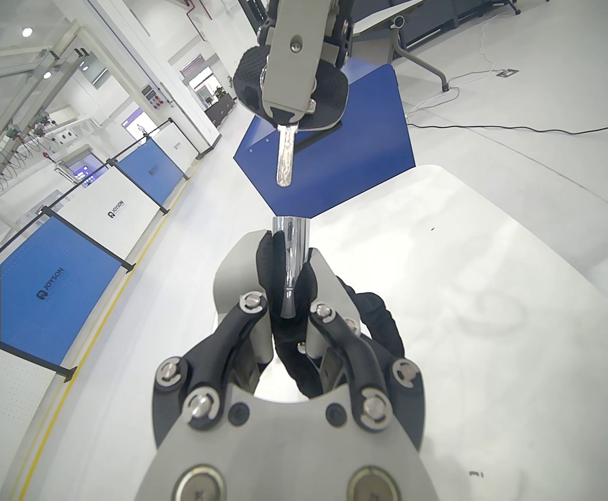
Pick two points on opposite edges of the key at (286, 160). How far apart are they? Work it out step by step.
True size ~ 3.0 cm
Opposite edges: (286, 187), (287, 126)
Size in pixels = sqrt((287 - 286)**2 + (187 - 126)**2) = 61 px
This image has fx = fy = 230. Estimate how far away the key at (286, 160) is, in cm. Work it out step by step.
Depth = focal length * true size / size in pixels = 230 * 3.0 / 61 = 11.3 cm
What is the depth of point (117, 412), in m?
1.408
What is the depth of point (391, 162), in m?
0.565
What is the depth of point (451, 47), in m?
2.472
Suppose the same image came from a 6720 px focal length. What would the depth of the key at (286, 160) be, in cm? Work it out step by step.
Depth = focal length * true size / size in pixels = 6720 * 3.0 / 61 = 330.5 cm
